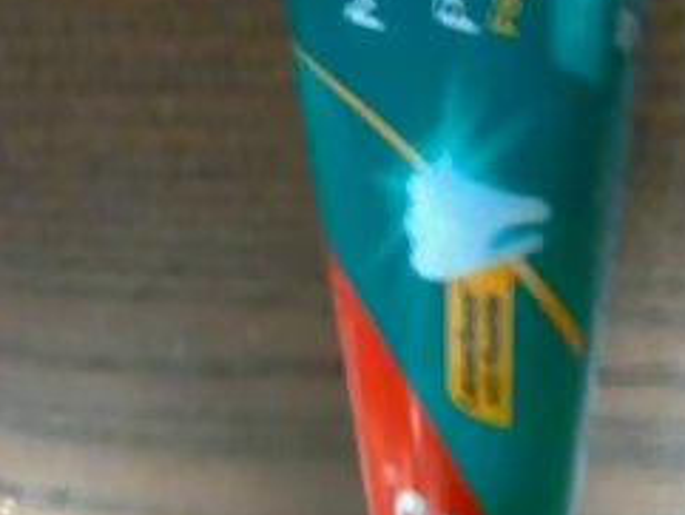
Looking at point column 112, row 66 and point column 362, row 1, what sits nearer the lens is point column 362, row 1.
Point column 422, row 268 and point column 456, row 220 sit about 0.004 meters from each other.
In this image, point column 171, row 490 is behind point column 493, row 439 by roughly 0.040 meters.
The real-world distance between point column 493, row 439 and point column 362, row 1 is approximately 0.033 meters.
